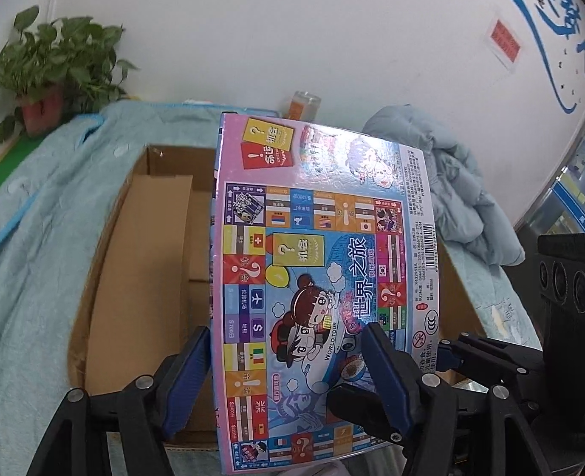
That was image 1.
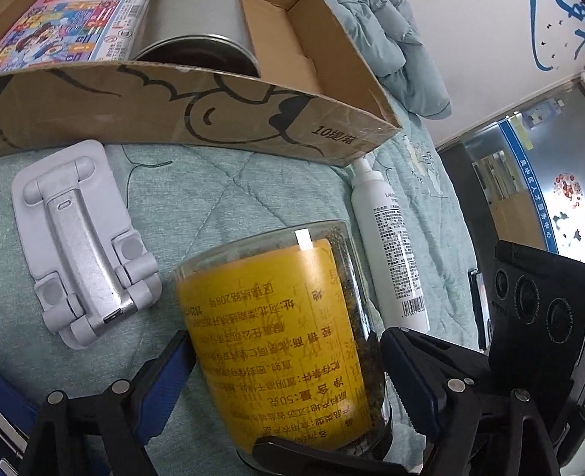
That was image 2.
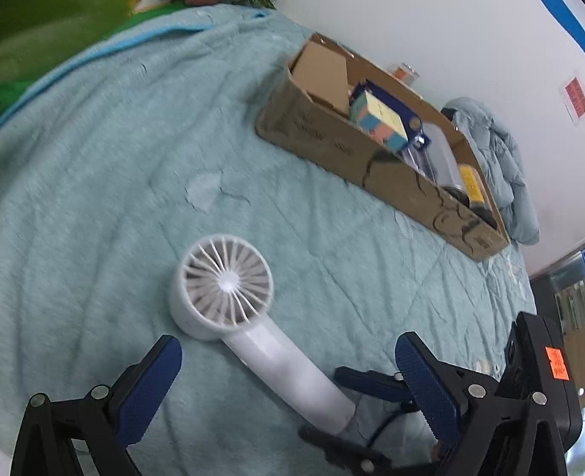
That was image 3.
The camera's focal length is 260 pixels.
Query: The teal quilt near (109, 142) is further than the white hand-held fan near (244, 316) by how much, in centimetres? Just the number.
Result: 5.8
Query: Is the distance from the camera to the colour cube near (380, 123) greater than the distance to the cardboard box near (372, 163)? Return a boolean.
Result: false
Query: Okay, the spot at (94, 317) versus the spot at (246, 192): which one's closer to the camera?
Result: spot at (94, 317)
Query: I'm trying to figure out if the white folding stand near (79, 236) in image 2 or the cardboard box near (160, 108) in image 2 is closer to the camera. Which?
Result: white folding stand
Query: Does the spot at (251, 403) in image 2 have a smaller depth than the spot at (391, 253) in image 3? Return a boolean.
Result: true
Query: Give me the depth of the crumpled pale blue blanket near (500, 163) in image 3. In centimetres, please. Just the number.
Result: 60.8
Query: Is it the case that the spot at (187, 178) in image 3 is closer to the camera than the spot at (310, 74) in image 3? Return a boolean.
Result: true
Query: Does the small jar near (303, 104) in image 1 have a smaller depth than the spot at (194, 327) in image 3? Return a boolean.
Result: false
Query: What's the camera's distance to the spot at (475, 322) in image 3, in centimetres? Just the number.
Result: 31.9
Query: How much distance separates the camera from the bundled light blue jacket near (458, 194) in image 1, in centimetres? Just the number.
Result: 52.9
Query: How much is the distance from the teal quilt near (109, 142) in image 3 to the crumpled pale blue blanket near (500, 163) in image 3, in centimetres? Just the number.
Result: 94.0
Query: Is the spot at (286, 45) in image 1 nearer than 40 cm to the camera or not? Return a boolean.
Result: false
